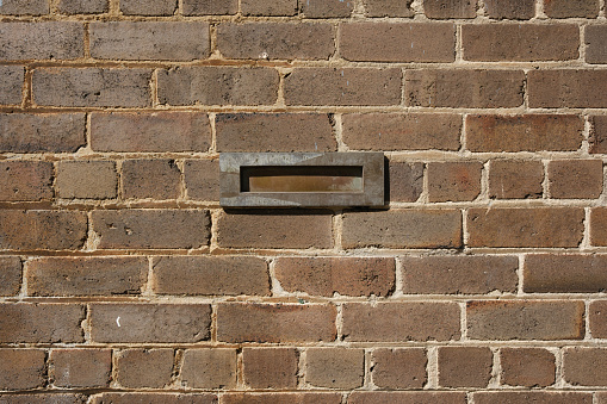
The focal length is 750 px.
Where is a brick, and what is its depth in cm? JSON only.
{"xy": [149, 322], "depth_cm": 142.1}
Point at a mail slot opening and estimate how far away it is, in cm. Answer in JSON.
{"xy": [301, 179], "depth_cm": 140.9}
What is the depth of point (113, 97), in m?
1.422
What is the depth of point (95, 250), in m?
1.423
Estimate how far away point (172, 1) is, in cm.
141.9
